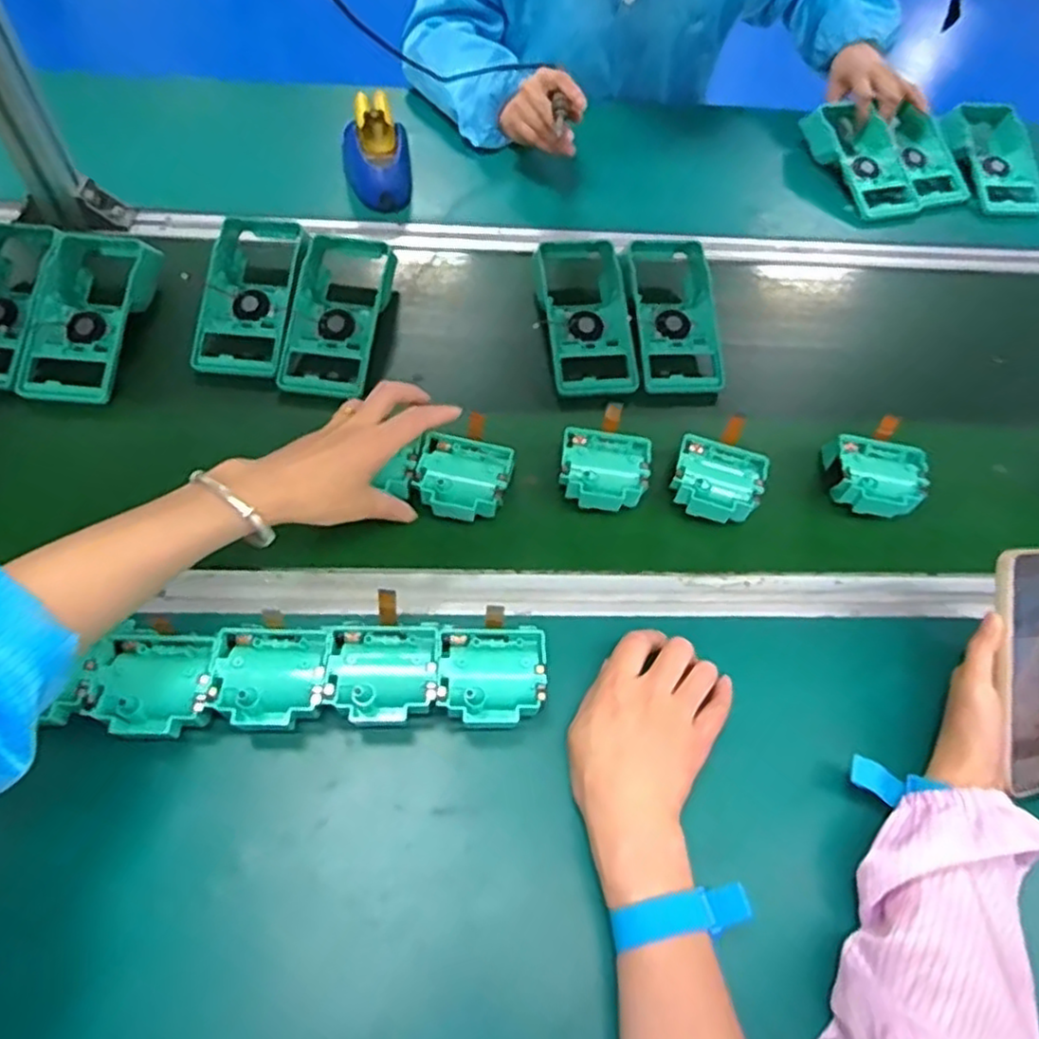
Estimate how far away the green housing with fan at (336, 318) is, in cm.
69.9
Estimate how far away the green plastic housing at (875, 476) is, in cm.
62.1
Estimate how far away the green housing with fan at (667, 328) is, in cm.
72.8
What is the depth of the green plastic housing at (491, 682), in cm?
49.1
